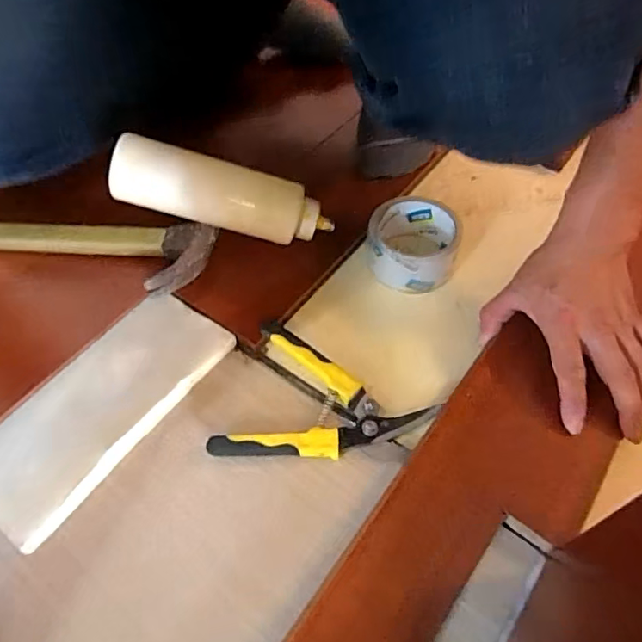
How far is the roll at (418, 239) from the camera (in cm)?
54.4
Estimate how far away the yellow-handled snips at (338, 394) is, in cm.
44.3
